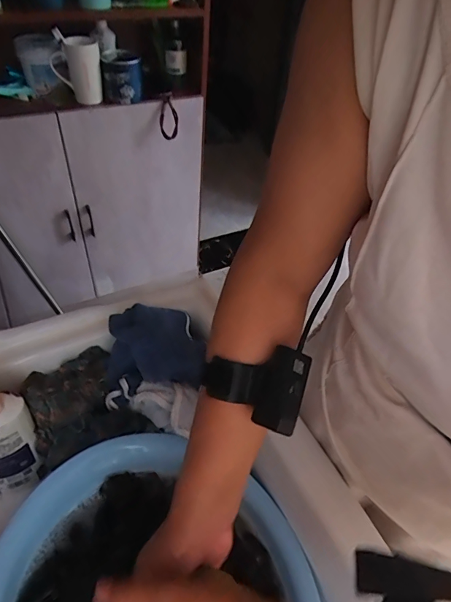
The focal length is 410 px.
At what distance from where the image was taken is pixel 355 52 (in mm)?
223

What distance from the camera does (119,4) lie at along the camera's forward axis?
104.5cm

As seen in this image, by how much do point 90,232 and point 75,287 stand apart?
214 mm

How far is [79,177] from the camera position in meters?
1.197

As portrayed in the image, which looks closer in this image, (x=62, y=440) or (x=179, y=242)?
(x=62, y=440)

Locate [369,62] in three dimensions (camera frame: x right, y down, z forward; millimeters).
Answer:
(78, -129, 220)

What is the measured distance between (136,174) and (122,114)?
194 mm

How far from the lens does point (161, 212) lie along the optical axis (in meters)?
1.479

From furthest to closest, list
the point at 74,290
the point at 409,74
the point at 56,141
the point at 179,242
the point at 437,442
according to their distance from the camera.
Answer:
the point at 179,242 > the point at 74,290 > the point at 56,141 > the point at 437,442 > the point at 409,74

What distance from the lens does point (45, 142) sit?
1.085 metres

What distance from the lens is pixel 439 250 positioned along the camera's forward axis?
0.240 metres

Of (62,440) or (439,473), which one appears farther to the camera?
(62,440)

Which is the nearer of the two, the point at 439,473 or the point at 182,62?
the point at 439,473

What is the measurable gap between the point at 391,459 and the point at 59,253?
123.7 cm

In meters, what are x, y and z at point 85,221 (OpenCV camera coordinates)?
(-0.459, -0.261, 1.326)

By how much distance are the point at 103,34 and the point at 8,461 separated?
1.119 m

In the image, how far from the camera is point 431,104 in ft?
0.681

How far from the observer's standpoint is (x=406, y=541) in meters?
0.438

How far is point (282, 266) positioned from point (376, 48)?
0.588 ft

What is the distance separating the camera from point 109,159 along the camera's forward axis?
1215 mm

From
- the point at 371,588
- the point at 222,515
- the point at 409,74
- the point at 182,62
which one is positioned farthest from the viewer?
the point at 182,62

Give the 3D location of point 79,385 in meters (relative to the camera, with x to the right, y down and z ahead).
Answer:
(-0.193, 0.112, 0.539)

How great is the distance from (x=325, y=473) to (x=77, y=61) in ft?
3.792
